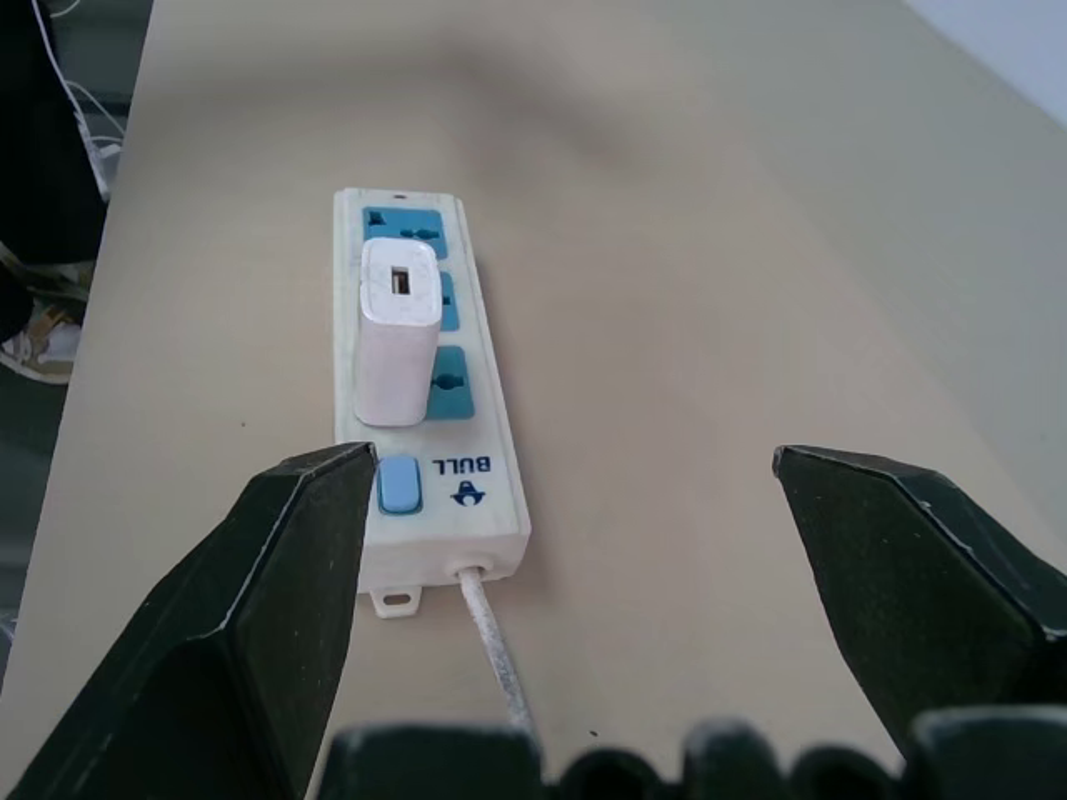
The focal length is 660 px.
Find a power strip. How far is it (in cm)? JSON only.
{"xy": [445, 515], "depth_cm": 20.1}
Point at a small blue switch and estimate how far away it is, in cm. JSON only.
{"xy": [397, 470], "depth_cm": 20.3}
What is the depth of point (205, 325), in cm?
26.7
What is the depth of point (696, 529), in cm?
25.9
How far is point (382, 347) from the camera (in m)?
0.191
